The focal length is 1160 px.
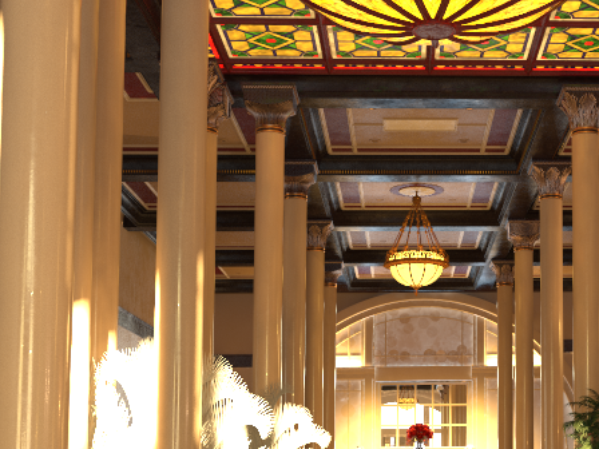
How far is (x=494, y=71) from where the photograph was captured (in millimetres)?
14905

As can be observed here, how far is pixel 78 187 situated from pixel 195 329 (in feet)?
4.47

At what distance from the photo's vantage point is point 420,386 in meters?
30.1

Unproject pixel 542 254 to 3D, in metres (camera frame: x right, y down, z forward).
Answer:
(3.73, 0.44, 17.70)

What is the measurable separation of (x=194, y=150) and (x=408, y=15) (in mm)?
3744

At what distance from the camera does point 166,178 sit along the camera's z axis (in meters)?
8.93

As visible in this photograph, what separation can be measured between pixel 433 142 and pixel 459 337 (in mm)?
12958

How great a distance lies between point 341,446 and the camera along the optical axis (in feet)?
98.0

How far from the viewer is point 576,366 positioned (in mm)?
13913

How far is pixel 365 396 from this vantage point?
98.5ft

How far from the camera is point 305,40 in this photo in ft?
46.6

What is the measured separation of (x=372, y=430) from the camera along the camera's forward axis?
29825 mm

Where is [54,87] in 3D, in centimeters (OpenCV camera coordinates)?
(-107, -59, 551)

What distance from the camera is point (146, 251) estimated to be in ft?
82.3

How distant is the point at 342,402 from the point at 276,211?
641 inches

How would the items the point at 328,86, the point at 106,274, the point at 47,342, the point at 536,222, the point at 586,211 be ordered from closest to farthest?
1. the point at 47,342
2. the point at 106,274
3. the point at 586,211
4. the point at 328,86
5. the point at 536,222

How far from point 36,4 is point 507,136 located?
12937 mm

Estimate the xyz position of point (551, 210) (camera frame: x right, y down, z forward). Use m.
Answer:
(3.87, -0.24, 17.75)

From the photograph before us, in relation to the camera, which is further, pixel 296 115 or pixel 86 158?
pixel 296 115

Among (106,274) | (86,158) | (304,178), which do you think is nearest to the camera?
(86,158)

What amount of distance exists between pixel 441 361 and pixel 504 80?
16.0 m

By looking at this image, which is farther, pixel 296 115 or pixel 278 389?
pixel 296 115
